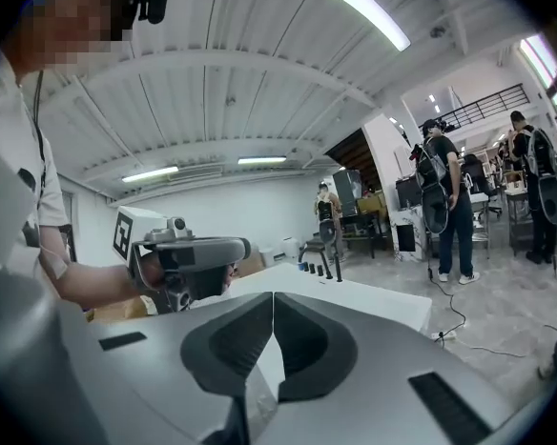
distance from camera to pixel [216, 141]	2377 millimeters
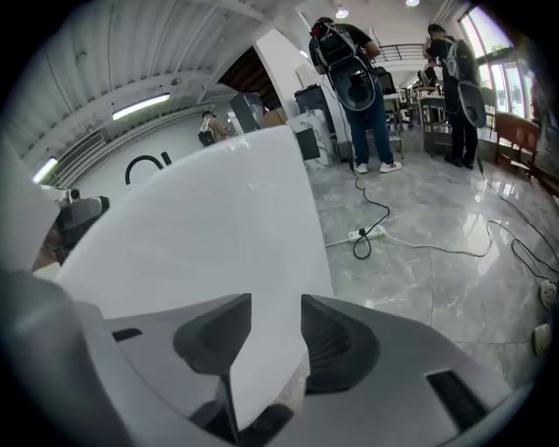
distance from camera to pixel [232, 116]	3646 millimeters
